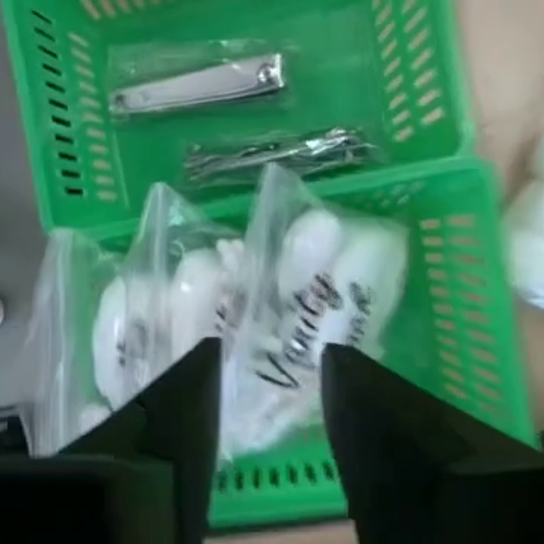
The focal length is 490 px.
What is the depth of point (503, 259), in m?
0.158
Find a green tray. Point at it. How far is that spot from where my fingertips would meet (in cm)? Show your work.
Where the fingertips would meet: pixel (273, 357), depth ~ 10.9 cm
Green tray: pixel (374, 62), depth ~ 21.0 cm
Forward = object depth - fingertip depth = 21.0 - 10.9 = 10.1 cm
Right of the fingertips ~ 5.3 cm
Down from the fingertips ~ -11.0 cm
Distance = sqrt(forward**2 + right**2 + down**2) = sqrt(10.1**2 + 5.3**2 + (-11.0)**2) = 15.8 cm
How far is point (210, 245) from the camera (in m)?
0.171
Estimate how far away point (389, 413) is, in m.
0.069
